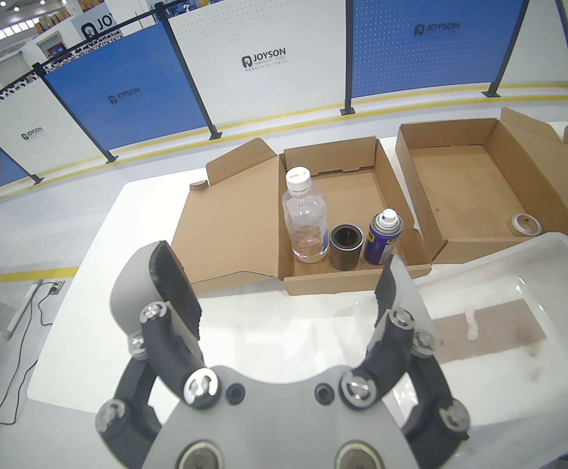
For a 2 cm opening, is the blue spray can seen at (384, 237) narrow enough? no
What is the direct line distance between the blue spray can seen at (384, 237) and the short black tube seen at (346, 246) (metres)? about 0.053 m
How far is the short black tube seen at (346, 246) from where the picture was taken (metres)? about 0.316 m
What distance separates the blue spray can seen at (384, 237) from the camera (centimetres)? about 29.5 cm
